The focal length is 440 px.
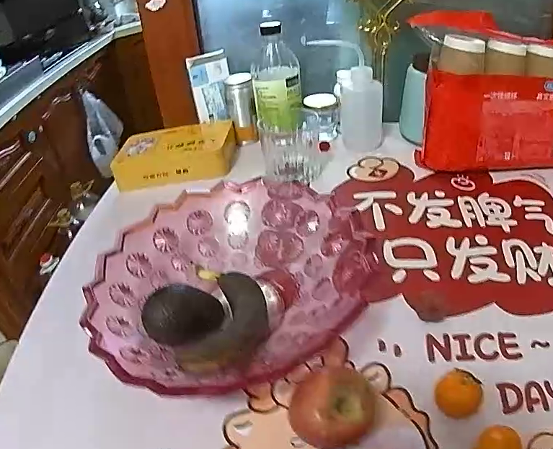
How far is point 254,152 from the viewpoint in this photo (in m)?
0.71

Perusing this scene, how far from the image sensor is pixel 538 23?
0.62m

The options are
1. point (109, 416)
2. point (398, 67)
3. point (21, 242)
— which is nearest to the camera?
point (109, 416)

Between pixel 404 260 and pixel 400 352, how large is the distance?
12.5cm

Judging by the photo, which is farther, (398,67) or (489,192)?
(398,67)

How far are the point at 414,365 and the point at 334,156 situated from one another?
0.39m

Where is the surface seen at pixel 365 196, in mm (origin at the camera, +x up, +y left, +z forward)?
(38, -114, 575)

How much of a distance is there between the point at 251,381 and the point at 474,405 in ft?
0.58

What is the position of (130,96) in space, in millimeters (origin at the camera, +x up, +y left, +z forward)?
(692, 758, 2161)

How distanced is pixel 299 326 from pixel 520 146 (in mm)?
430

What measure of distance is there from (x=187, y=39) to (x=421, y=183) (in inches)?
17.89

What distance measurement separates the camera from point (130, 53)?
2042 mm

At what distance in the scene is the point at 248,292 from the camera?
420 millimetres

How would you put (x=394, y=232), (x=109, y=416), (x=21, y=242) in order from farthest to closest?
(x=21, y=242), (x=394, y=232), (x=109, y=416)

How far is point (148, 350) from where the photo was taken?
37.8 centimetres

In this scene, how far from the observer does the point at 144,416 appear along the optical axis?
36.0 centimetres

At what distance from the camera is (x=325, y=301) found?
399 mm

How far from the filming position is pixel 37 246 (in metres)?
1.45

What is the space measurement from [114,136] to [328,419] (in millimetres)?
1923

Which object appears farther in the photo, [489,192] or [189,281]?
[489,192]

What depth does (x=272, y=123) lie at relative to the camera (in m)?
0.68

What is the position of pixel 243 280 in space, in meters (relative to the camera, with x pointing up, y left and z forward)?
(-0.055, 0.033, 0.438)

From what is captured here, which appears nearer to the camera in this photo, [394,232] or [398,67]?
[394,232]
